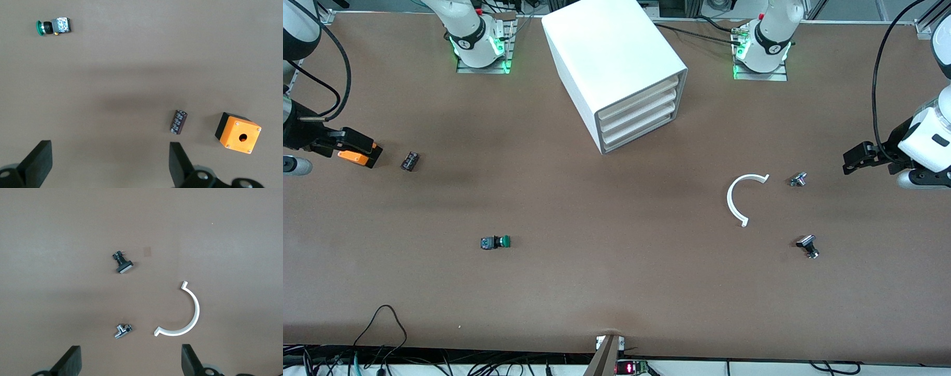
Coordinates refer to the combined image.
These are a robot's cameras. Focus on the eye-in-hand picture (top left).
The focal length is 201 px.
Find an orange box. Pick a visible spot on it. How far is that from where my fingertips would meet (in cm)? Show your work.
Where the fingertips would meet: at (112, 146), depth ≈ 16.4 cm
Orange box: at (238, 134), depth ≈ 50.5 cm
Forward = object depth - fingertip depth = 50.5 - 16.4 = 34.1 cm
Right of the fingertips ≈ 29.6 cm
Down from the fingertips ≈ 9.3 cm
Distance = √(forward² + right² + down²) = √(34.1² + 29.6² + 9.3²) = 46.1 cm
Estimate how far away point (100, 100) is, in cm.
55.6
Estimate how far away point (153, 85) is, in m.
0.546
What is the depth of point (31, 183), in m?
0.120
